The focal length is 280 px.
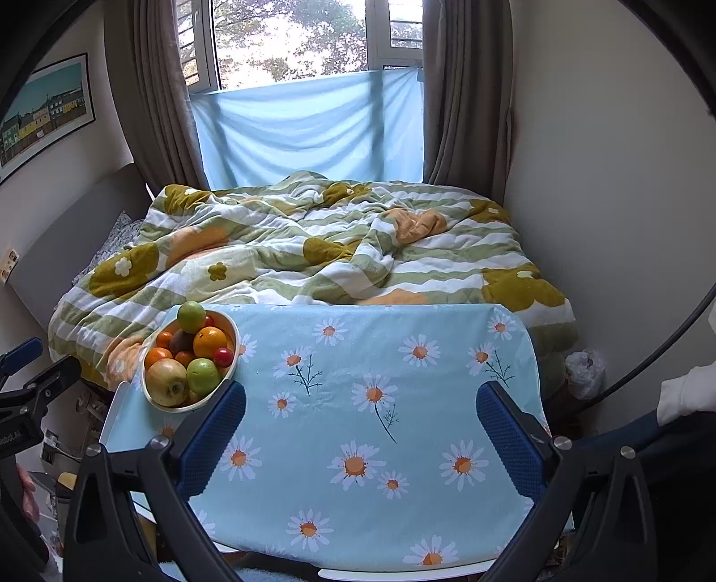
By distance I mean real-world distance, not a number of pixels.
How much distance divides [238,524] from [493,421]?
330mm

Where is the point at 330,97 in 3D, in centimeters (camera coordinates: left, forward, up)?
(15.0, 114.6, 110.6)

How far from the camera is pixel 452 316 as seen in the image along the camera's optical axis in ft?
1.475

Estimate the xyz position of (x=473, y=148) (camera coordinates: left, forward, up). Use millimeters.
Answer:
(-595, 1168, 815)

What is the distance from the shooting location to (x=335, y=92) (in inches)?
44.22

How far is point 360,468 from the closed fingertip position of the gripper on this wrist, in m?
0.229

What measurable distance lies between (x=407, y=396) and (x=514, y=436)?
0.290m

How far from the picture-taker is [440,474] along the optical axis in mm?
279

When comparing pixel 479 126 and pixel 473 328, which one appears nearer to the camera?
pixel 473 328

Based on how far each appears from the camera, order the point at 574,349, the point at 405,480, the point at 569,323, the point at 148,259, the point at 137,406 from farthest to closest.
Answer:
the point at 148,259, the point at 574,349, the point at 569,323, the point at 137,406, the point at 405,480

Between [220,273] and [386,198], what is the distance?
72.5 cm

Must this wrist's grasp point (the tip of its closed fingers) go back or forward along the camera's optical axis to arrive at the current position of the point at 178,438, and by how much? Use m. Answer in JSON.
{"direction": "back", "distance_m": 0.061}

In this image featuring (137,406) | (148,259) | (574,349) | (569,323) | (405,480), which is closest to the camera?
(405,480)

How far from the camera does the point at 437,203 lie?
109.6 cm

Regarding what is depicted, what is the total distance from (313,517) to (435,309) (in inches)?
14.67

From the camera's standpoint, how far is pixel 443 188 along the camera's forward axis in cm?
122.0

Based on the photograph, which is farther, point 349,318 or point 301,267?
point 301,267

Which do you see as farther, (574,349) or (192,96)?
(192,96)

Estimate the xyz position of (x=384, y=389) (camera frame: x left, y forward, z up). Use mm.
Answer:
(-36, 368, -115)

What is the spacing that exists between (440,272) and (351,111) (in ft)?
3.500

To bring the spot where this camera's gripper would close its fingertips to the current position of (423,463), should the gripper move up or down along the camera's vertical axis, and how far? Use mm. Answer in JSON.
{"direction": "down", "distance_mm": 156}

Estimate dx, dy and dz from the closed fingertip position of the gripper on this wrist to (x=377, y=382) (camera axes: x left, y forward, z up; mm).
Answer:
(-26, 247, -70)

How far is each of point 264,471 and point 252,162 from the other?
1622 mm

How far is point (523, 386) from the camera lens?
1.120ft

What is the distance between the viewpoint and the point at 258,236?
3.134 ft

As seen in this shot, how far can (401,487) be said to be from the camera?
0.273 metres

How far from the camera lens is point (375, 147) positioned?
53.45 inches
